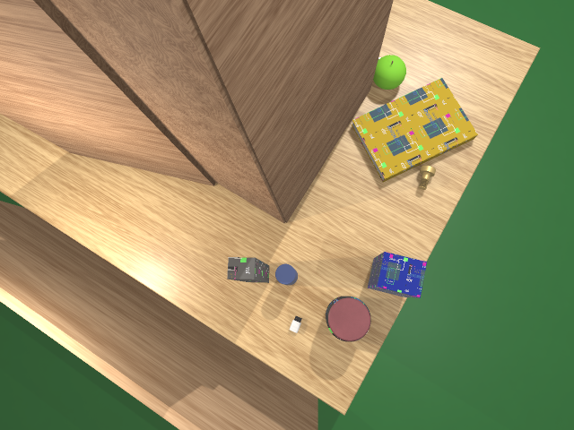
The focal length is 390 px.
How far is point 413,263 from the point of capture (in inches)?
25.73

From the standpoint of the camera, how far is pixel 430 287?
1.529m

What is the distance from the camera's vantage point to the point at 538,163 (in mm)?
1592

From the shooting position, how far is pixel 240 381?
99.7 cm

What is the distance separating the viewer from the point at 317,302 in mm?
784

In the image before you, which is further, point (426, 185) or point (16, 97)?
point (426, 185)

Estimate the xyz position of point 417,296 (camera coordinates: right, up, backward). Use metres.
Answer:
(0.218, -0.135, -0.643)

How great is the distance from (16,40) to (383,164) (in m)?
0.635

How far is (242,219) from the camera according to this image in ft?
2.728

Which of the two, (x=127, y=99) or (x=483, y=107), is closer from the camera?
(x=127, y=99)

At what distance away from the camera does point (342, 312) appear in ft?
2.241

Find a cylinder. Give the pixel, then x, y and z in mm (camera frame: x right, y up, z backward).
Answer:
(286,274), at (-1, -111, -715)

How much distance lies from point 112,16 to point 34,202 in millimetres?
767

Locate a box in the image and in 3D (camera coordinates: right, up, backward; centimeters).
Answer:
[247, 270], at (-6.3, -8.9, -62.0)

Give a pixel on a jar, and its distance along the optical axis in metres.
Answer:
[348, 318], 0.680 metres

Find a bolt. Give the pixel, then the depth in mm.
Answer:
(426, 176), 795 mm

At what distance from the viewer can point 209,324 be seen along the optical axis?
79.2cm

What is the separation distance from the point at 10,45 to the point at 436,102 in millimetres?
741

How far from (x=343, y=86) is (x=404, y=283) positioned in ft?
1.114

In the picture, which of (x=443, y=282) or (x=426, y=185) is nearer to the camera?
(x=426, y=185)

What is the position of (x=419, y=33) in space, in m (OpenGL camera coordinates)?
(0.304, 0.417, -0.885)
